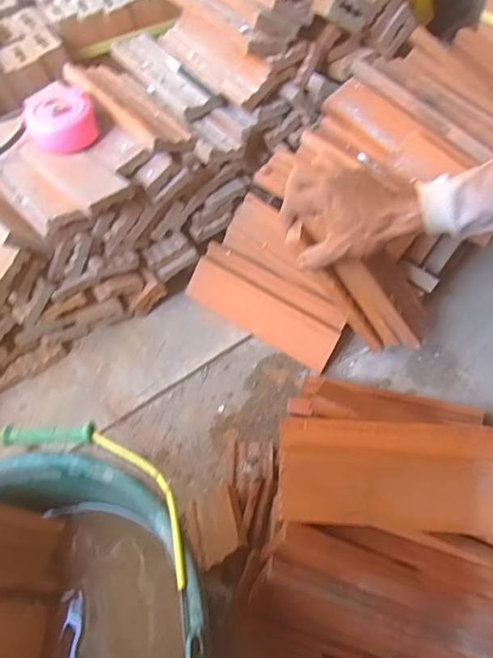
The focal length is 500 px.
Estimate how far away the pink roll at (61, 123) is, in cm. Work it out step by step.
Edge pixels: (22, 117), (96, 117)
True size ≈ 9.4 cm
Size in pixels = 96 - 22 = 74 px
Distance from the camera = focal length · true size / size in pixels = 500 · 9.4 / 74 = 63.5 cm
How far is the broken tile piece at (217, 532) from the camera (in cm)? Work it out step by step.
Edge pixels: (198, 495), (223, 563)
True size ≈ 8.3 cm
Size in pixels = √((223 - 198)² + (563 - 495)²) = 72 px
Distance from the camera = focal length · true size / size in pixels = 500 · 8.3 / 72 = 57.6 cm
